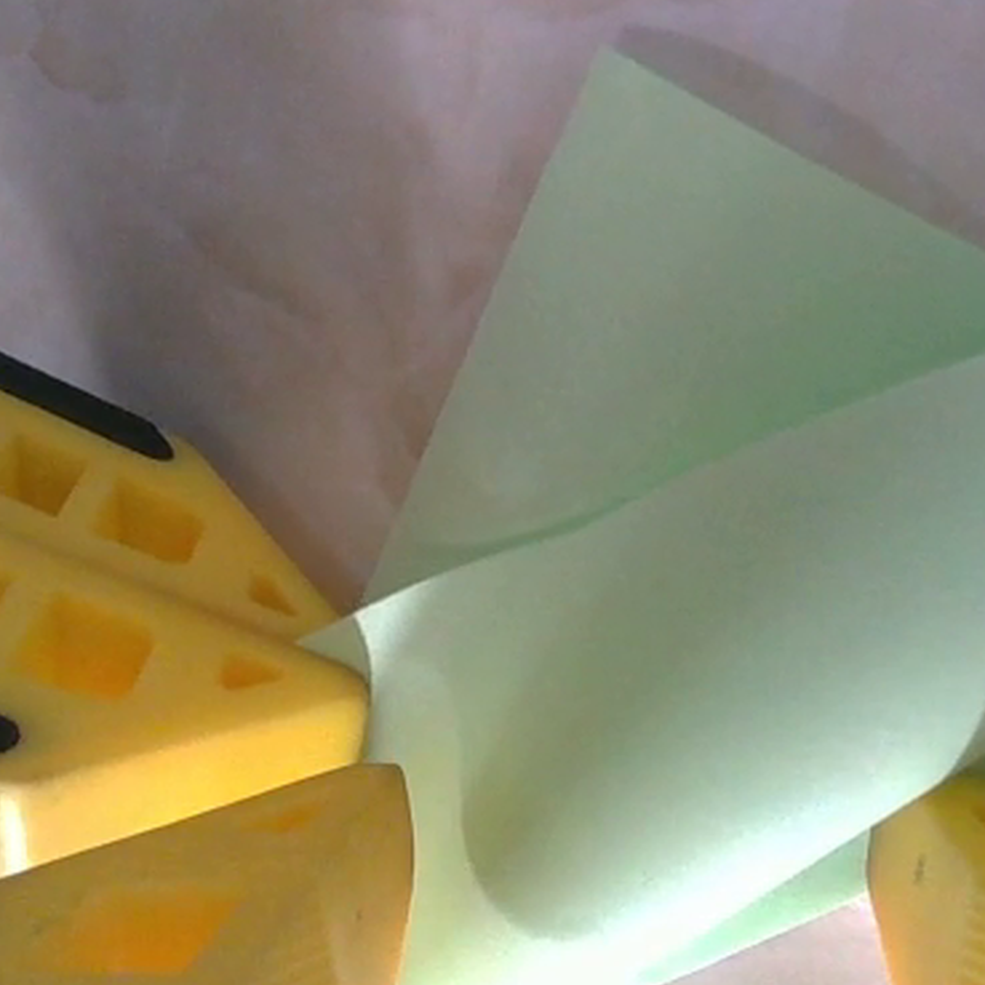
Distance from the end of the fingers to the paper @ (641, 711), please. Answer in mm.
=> 9
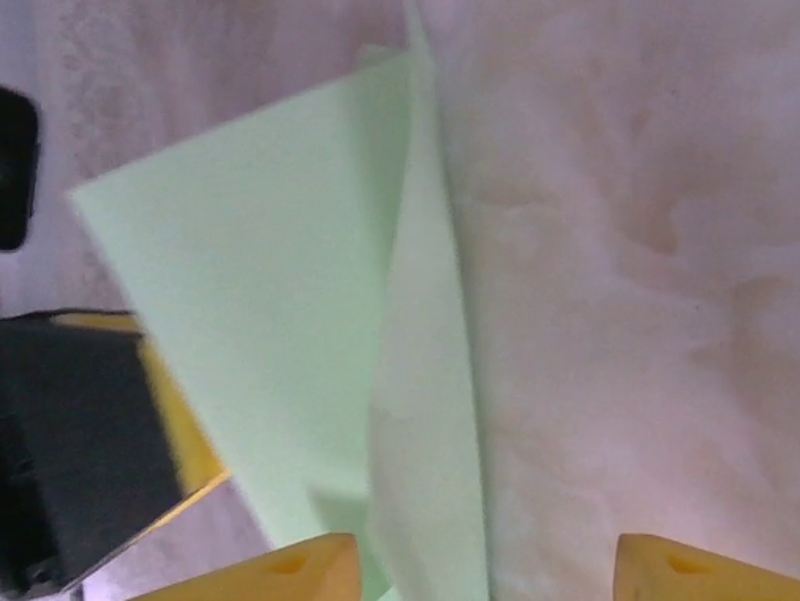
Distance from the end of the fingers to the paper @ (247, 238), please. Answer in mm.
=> 76
